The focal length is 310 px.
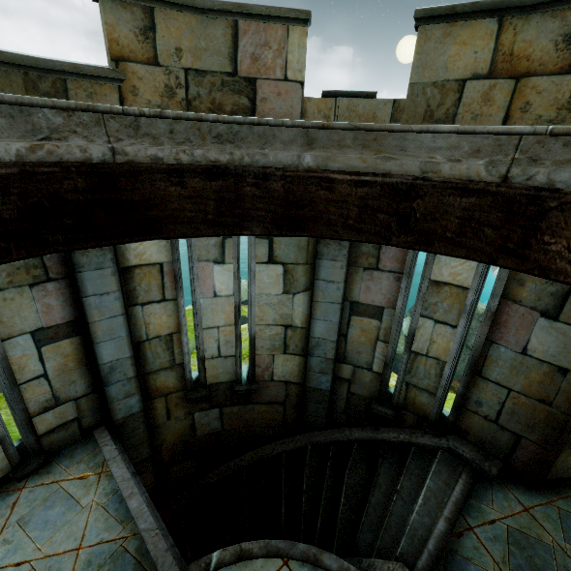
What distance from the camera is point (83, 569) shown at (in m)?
3.47

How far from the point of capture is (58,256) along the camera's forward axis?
155 inches

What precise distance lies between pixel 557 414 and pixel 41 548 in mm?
6505

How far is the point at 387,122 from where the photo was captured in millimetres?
4047

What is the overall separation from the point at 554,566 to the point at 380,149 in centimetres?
522

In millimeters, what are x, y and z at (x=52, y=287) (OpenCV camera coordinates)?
(-2971, 33, 3997)

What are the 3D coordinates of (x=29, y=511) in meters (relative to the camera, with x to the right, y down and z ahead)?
(-3.24, 2.87, 3.98)

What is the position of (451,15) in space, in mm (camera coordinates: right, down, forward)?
(1851, -3000, 3417)

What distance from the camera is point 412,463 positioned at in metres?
4.99

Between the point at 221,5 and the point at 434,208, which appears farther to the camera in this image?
the point at 221,5

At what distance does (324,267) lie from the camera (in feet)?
16.2

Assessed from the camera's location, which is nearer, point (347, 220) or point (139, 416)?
point (347, 220)

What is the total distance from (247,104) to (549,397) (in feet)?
18.1

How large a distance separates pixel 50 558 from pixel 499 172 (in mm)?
5570

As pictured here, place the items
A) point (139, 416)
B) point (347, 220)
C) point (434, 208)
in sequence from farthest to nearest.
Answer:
point (139, 416), point (347, 220), point (434, 208)

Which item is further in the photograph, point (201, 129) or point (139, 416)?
point (139, 416)

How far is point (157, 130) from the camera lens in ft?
5.35

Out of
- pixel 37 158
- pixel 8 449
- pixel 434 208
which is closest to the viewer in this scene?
pixel 37 158

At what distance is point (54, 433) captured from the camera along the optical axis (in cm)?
459

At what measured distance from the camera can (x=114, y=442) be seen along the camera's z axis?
16.4ft

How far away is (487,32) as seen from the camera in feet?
11.0

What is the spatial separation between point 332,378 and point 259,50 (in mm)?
5258

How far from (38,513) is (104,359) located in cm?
195
